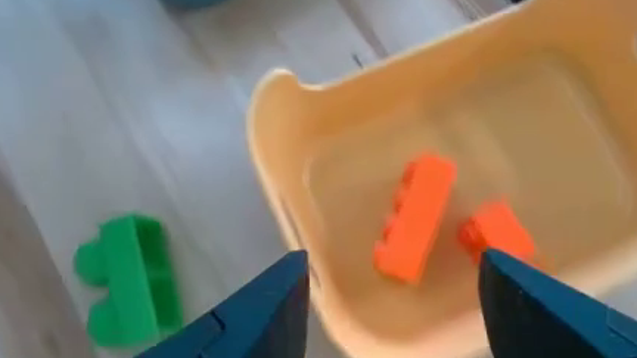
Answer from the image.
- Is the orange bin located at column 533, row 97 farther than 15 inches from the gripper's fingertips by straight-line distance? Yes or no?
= No
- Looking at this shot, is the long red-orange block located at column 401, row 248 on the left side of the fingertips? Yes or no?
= No
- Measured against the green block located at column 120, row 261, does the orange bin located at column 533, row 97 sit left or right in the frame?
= right
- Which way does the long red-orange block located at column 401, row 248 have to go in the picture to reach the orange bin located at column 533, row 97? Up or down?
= up
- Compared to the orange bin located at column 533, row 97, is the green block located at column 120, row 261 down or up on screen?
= down
